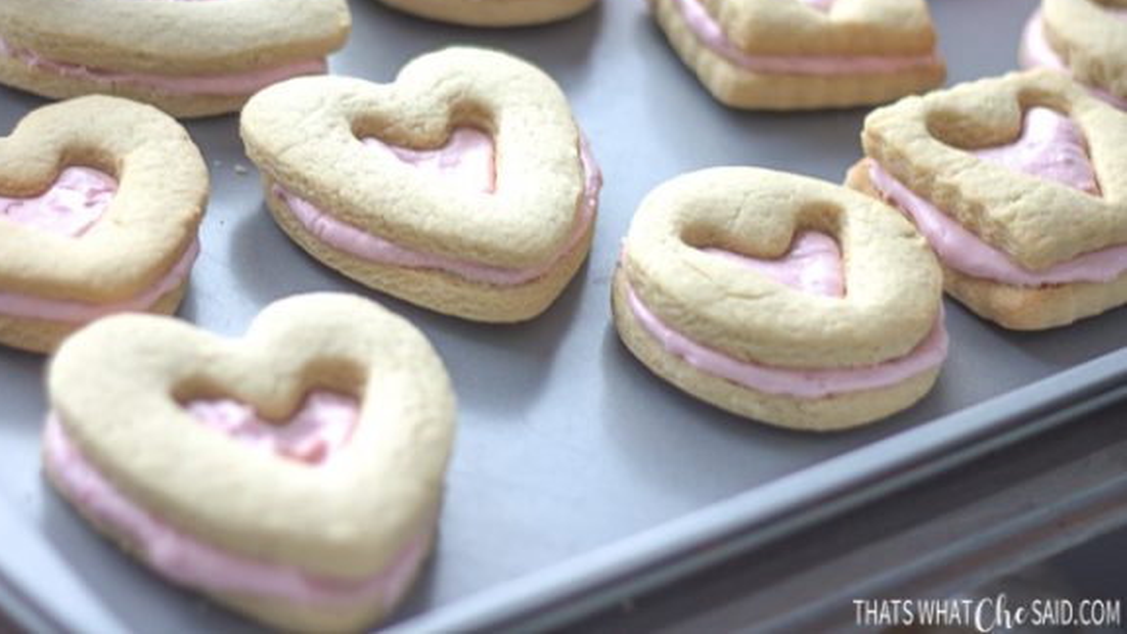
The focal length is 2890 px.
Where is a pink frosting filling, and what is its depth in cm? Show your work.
Location: (204, 554)
Opposite edges: (44, 460), (392, 605)
Span in pixels = sqrt((392 - 44)^2 + (605 - 460)^2) = 377 px
True span: about 6.0 cm
Depth = focal length * true span / span in pixels = 2890 * 6.0 / 377 = 46.0 cm
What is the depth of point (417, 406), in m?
0.478
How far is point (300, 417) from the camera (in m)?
0.482
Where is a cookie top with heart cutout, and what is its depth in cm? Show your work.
Location: (274, 380)
Opposite edges: (47, 388), (447, 462)
Span in pixels = sqrt((447 - 47)^2 + (462 - 388)^2) = 407 px
True span: about 6.6 cm
Depth = focal length * true span / span in pixels = 2890 * 6.6 / 407 = 46.9 cm
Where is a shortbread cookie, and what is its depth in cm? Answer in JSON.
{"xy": [28, 218], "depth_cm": 52.0}
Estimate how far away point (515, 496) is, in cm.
49.1
